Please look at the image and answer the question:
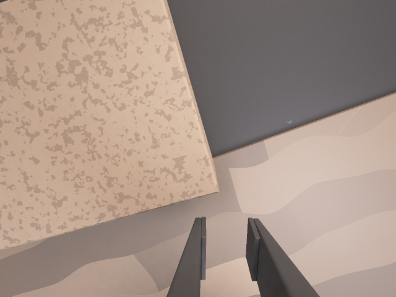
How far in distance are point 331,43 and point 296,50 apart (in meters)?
0.01

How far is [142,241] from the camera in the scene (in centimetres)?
12.4

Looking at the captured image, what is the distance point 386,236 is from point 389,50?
0.293ft

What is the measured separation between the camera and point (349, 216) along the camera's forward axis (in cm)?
12.0

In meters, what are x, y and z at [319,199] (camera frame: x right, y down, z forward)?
(0.059, 0.025, 0.118)

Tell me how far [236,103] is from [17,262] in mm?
138

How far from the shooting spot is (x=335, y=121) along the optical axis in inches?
4.26

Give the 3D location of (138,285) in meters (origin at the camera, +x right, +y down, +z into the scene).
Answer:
(-0.032, 0.073, 0.130)

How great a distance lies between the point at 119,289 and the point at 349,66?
0.16 m

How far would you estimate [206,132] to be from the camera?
11.2cm

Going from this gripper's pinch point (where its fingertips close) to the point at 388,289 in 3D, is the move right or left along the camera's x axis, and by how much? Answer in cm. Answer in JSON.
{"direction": "right", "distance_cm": 9.1}

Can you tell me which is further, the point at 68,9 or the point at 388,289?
the point at 388,289

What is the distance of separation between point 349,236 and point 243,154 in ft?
0.23

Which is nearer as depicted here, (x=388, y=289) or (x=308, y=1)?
(x=308, y=1)

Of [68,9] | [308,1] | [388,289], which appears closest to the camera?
[68,9]

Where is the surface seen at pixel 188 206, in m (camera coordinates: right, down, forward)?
(-0.004, 0.028, 0.119)

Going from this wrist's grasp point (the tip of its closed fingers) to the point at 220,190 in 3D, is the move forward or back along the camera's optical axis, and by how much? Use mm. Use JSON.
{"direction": "forward", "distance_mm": 18}

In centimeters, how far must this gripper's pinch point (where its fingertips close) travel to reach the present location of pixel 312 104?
6.9

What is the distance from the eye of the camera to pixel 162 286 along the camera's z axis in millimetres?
130

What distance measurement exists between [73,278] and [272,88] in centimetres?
13.9

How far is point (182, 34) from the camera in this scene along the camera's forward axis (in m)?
0.10

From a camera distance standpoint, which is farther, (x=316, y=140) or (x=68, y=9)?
(x=316, y=140)

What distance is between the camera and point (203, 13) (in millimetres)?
100

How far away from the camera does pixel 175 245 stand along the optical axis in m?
0.12

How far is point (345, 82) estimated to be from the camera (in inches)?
4.18

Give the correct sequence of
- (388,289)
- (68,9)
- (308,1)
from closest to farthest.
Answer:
(68,9), (308,1), (388,289)

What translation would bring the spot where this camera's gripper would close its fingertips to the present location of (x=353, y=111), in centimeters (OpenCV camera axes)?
(5.7, -5.2, 0.8)
